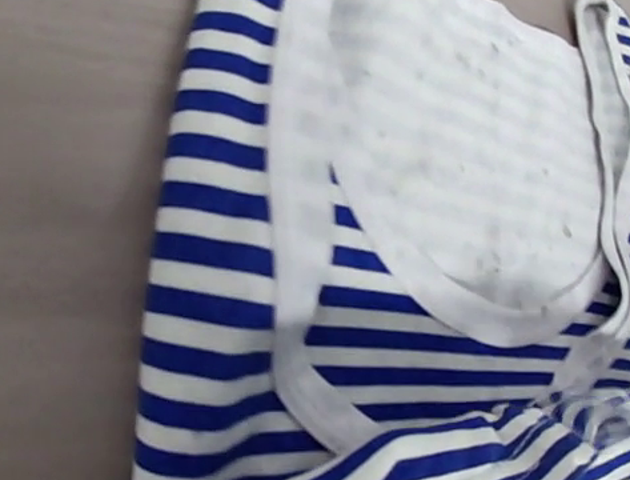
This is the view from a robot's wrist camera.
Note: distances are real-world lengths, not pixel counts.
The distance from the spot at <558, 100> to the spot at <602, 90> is 4cm.
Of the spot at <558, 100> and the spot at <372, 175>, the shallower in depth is the spot at <372, 175>.
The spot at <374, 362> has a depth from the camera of 14cm.
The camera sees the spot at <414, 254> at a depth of 15cm.
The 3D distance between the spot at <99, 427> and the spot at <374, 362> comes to 7cm.
